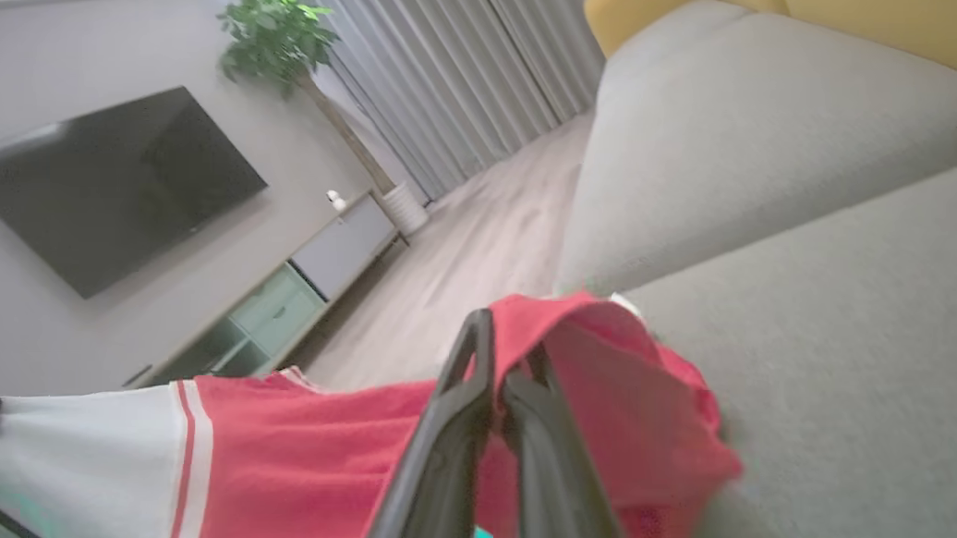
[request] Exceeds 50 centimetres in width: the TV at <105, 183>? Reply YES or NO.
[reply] YES
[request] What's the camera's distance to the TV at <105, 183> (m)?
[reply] 2.095 metres
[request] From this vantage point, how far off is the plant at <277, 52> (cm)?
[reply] 301.3 centimetres
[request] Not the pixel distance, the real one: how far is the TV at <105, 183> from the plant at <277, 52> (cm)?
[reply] 147.3 centimetres
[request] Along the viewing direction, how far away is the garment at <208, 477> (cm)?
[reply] 23.0 centimetres
